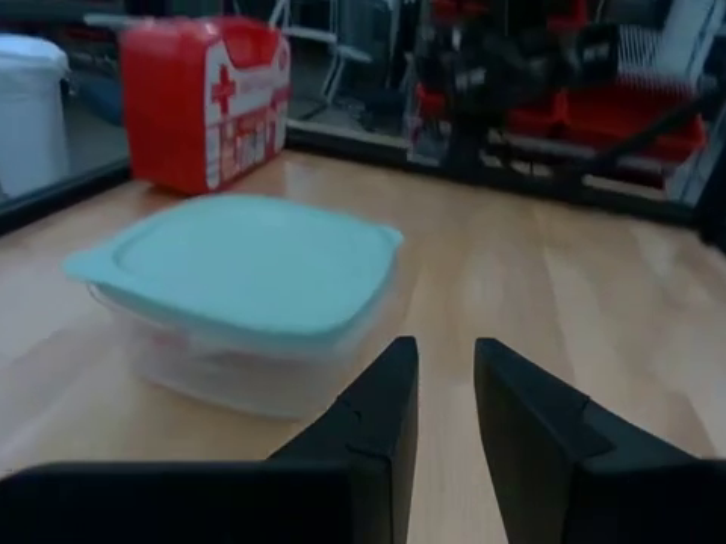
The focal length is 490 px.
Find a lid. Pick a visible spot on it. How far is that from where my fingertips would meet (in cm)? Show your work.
Where the fingertips would meet: pixel (448, 362), depth ≈ 11.0 cm
Lid: pixel (263, 265), depth ≈ 29.1 cm
Ahead = object depth − fingertip depth = 29.1 − 11.0 = 18.1 cm
Right of the fingertips ≈ -9.2 cm
Down from the fingertips ≈ -2.6 cm
Straight-line distance = √(ahead² + right² + down²) = √(18.1² + (-9.2)² + (-2.6)²) = 20.5 cm
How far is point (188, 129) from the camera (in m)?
0.48
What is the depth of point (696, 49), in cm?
210.2
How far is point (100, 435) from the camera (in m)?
0.25
